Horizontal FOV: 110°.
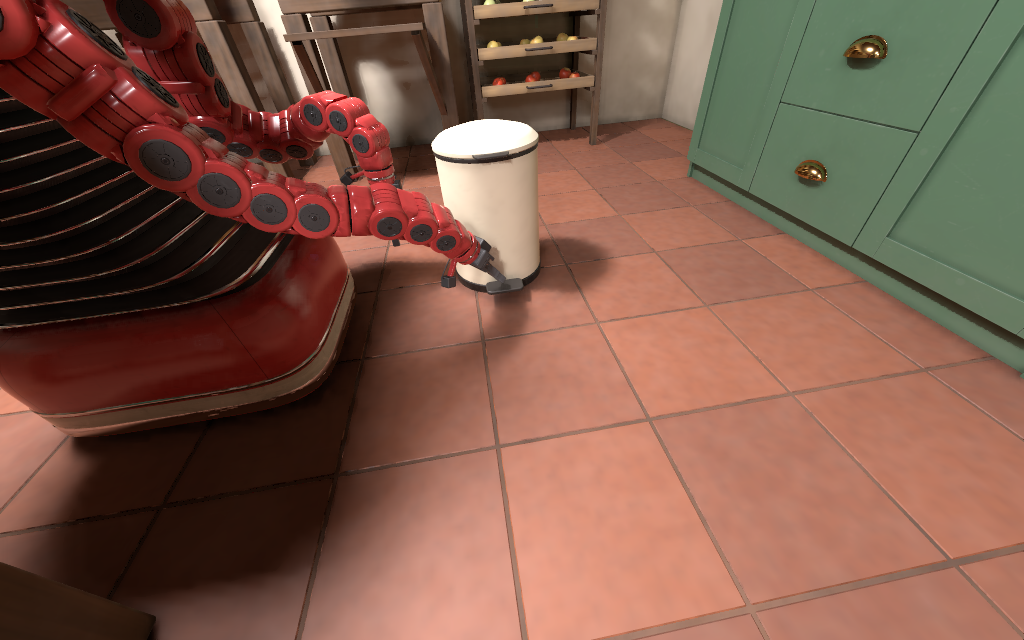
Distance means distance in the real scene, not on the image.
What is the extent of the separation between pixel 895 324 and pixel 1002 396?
199 mm

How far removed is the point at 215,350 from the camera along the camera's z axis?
1.945ft

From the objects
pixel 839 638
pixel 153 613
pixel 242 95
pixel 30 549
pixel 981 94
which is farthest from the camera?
pixel 242 95

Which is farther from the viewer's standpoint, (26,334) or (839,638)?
(26,334)

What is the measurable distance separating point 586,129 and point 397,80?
3.812 ft

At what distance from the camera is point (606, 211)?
133.3 centimetres

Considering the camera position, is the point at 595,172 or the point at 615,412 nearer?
the point at 615,412

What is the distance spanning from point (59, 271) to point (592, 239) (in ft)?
3.775

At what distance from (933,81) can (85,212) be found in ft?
4.984

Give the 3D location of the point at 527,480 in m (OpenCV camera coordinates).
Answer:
(0.025, 0.256, 0.576)

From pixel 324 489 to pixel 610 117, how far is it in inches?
100.68

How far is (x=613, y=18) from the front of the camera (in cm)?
202.8

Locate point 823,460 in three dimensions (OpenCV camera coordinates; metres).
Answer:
(0.491, 0.222, 0.569)

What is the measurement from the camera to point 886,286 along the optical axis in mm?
868

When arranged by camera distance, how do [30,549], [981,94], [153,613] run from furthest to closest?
[981,94], [30,549], [153,613]

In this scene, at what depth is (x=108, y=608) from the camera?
0.413 meters

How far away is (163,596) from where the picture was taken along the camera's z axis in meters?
0.487

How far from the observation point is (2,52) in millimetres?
355

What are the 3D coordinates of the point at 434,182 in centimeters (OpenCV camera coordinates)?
(-36.7, -65.2, 171.0)

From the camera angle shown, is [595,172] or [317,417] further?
[595,172]

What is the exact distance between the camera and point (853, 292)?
0.880 metres

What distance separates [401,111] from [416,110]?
88 mm

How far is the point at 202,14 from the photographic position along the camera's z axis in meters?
1.344
